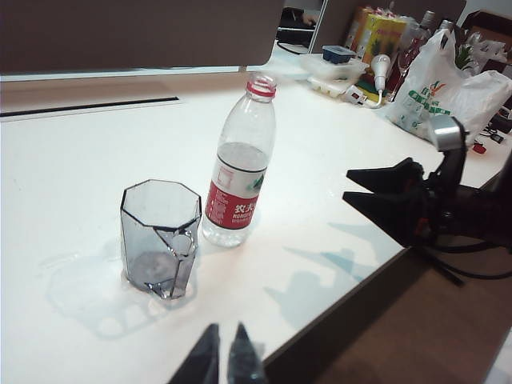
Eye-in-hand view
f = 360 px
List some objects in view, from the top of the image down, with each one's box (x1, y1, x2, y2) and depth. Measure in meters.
glass bottle: [388, 10, 435, 101], 1.328 m
white plastic bag: [386, 30, 512, 146], 0.998 m
clear drinking glass: [388, 45, 419, 102], 1.312 m
clear plastic container: [299, 54, 370, 80], 1.125 m
plastic water bottle: [202, 73, 276, 247], 0.399 m
white power plug: [344, 85, 367, 105], 1.107 m
clear drinking glass: [121, 180, 202, 298], 0.407 m

